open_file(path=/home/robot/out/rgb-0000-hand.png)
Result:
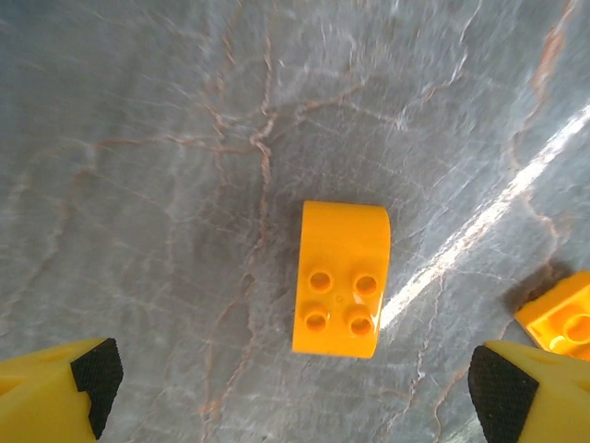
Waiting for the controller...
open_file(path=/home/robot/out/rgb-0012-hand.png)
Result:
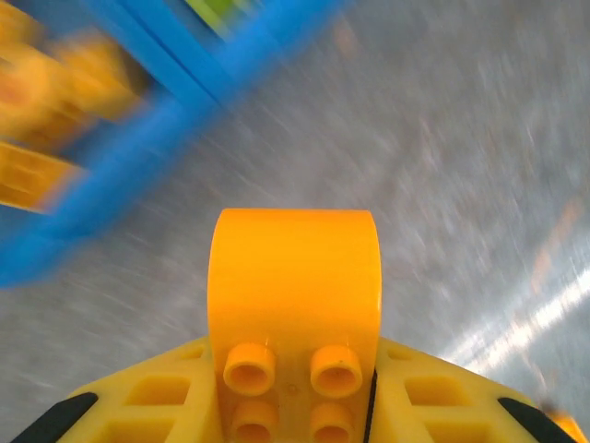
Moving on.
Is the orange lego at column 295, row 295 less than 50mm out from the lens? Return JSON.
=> {"estimate": false}
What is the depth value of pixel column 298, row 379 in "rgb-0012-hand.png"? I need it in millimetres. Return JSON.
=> {"estimate_mm": 70}
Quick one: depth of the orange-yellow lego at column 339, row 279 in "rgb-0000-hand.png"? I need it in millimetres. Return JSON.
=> {"estimate_mm": 130}
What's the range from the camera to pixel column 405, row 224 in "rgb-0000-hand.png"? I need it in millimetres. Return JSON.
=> {"estimate_mm": 143}
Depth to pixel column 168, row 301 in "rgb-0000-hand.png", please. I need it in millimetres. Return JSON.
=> {"estimate_mm": 156}
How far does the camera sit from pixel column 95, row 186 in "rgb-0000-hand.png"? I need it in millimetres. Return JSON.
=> {"estimate_mm": 145}
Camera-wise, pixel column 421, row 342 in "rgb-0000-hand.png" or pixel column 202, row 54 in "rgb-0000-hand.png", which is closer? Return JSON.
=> {"estimate": "pixel column 202, row 54 in \"rgb-0000-hand.png\""}
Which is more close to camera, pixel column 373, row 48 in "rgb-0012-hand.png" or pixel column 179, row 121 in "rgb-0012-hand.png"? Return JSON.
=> {"estimate": "pixel column 179, row 121 in \"rgb-0012-hand.png\""}
